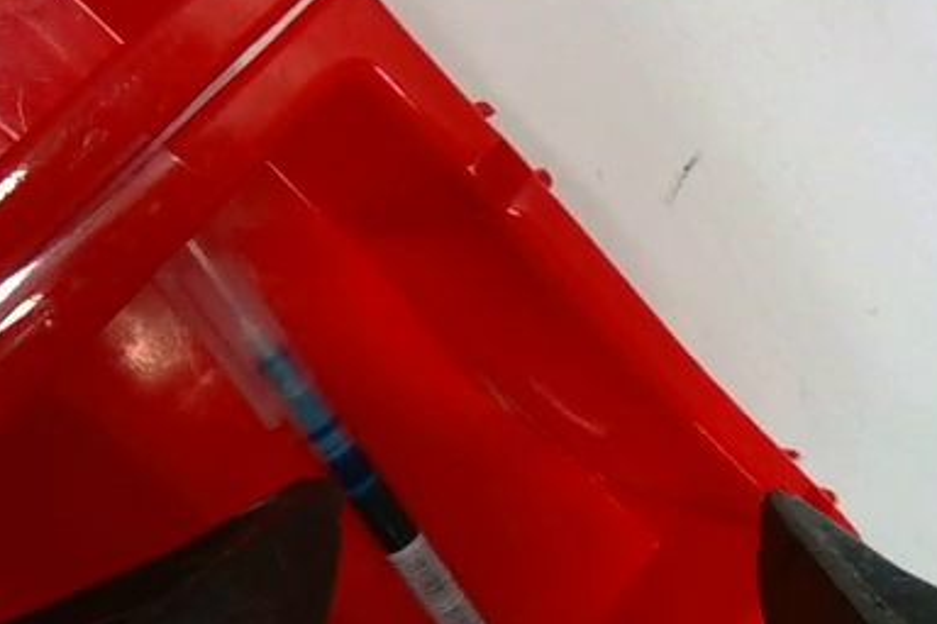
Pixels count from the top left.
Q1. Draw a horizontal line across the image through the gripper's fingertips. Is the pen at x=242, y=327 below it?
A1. No.

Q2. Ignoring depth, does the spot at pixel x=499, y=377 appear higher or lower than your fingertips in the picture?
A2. The spot at pixel x=499, y=377 is higher in the picture.

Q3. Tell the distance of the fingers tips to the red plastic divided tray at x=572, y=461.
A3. The distance from the fingertips to the red plastic divided tray at x=572, y=461 is 0.092 m.

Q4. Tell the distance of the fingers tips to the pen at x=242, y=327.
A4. The distance from the fingertips to the pen at x=242, y=327 is 0.084 m.

